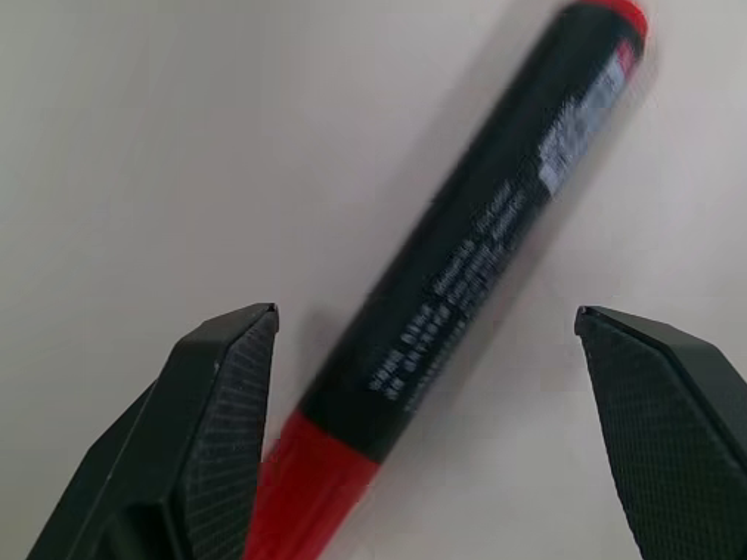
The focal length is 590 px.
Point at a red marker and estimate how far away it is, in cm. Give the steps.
Location: (462, 288)
Endpoints: (384, 273), (467, 328)
Apparent size = √((467 - 384)² + (328 - 273)²) = 100 px
Actual size ≈ 1.9 cm
Distance from the camera = focal length × actual size / apparent size = 590 × 1.9 / 100 = 11.2 cm
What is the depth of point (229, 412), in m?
0.07
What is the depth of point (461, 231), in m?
0.11
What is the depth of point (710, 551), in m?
0.06
